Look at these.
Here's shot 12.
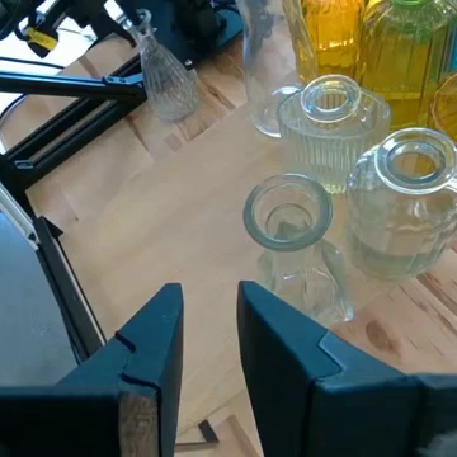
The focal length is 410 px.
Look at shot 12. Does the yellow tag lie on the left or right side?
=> left
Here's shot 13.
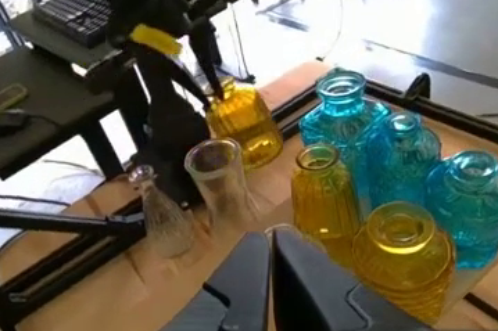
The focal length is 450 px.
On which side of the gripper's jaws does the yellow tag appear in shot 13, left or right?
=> left
